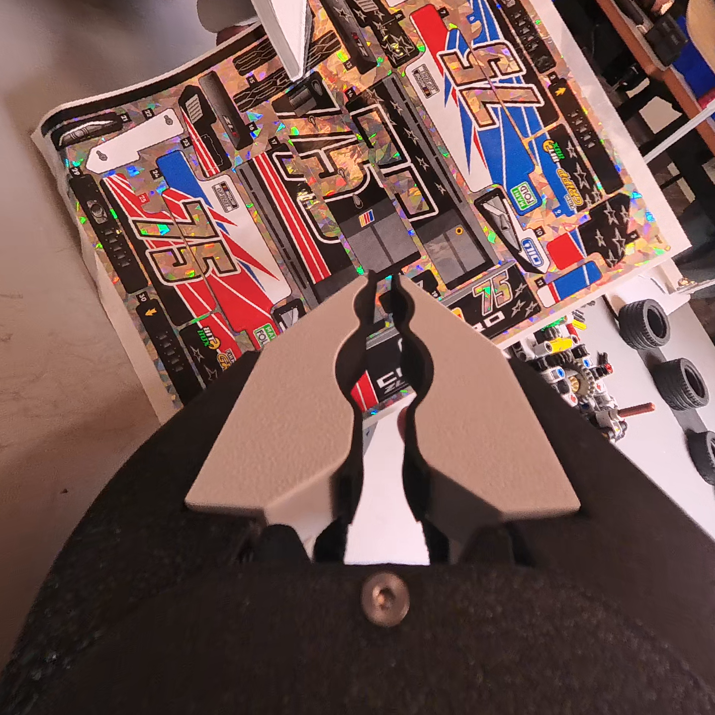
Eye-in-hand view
**Would you say pixel 374,523 or pixel 422,92 is farther from the camera?**
pixel 374,523

**What's the distance to pixel 551,256 from the camera position (inches)?**
5.7

**Give me the depth of pixel 546,153. (Unit: inches)**
5.5

**Compute the depth of pixel 524,7 in camera coordinates. (Unit: inches)**
5.4

**Need depth of pixel 384,309 from the camera. (Unit: inches)**
5.0

